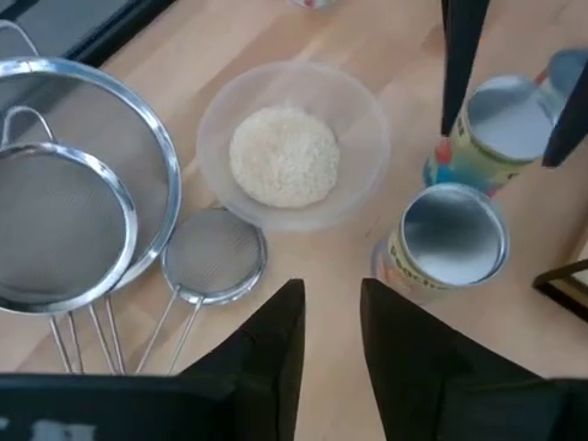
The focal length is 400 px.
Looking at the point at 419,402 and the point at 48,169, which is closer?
the point at 419,402

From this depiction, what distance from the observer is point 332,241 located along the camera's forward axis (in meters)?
0.345

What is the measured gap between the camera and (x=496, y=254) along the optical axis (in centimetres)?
22.3

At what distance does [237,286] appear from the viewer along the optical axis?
11.77 inches

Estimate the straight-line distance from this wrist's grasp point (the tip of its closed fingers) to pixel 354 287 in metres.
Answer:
0.230

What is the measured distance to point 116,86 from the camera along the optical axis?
0.305 m

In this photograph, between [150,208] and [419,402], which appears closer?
[419,402]

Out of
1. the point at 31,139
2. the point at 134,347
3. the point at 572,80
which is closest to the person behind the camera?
the point at 31,139

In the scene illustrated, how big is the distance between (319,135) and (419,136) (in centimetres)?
9.9

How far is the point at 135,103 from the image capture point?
310 millimetres

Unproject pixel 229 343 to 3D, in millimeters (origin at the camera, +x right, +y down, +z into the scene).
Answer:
(-11, 21, 69)

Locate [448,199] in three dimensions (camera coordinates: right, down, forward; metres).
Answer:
(0.093, -0.013, 0.236)

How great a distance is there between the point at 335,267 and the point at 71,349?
0.718 feet

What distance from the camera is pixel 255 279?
0.303 metres

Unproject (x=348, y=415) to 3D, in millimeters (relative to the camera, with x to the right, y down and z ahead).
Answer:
(41, 149, 299)

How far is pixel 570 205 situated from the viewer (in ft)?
1.182

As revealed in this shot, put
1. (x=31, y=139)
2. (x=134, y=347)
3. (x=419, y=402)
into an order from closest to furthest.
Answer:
(x=419, y=402) < (x=31, y=139) < (x=134, y=347)

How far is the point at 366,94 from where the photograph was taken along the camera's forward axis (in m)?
0.336

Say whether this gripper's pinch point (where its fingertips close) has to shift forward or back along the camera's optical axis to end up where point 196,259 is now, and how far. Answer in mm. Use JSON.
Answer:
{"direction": "forward", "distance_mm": 196}

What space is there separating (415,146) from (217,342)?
252mm

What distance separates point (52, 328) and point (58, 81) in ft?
0.626

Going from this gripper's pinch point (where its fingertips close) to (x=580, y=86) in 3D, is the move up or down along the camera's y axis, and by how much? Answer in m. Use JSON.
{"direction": "up", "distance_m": 0.072}

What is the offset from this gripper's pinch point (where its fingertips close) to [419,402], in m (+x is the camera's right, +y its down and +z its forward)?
(0.011, 0.011, -0.043)

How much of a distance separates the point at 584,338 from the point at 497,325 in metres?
0.072

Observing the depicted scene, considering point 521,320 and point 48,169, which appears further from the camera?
point 521,320

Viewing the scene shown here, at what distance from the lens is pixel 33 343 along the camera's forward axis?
1.004 ft

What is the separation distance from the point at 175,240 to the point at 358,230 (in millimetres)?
154
